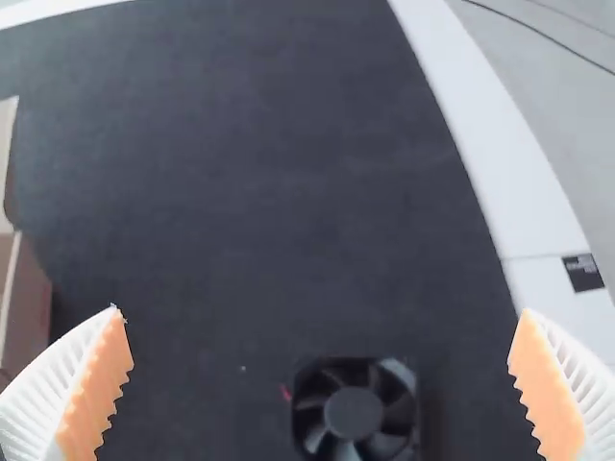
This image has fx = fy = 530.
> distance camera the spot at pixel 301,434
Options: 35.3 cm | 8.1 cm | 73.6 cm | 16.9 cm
35.3 cm
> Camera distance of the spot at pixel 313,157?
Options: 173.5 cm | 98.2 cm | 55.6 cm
55.6 cm
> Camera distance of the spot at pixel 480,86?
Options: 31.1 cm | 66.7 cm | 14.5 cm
66.7 cm
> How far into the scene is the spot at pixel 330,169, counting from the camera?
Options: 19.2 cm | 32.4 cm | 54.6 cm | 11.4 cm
54.6 cm
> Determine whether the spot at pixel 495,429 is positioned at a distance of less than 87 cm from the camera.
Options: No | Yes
Yes
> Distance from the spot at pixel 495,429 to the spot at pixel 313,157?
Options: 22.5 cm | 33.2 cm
33.2 cm
